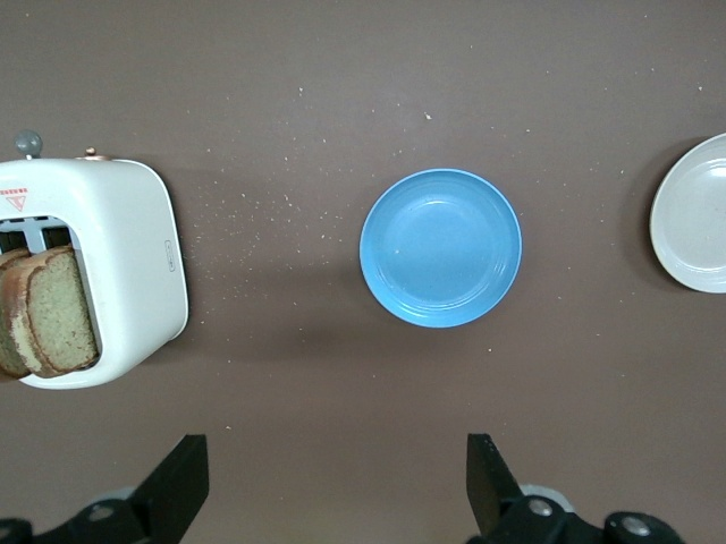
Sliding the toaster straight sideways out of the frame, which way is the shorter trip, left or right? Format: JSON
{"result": "left"}

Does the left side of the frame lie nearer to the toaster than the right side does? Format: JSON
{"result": "yes"}

